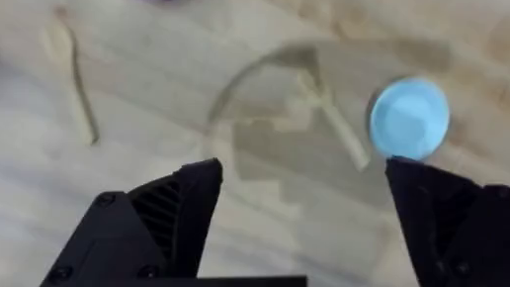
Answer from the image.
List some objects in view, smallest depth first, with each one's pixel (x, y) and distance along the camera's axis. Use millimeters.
- wooden spoon: [58, 41]; 328 mm
- light blue bowl: [410, 119]; 364 mm

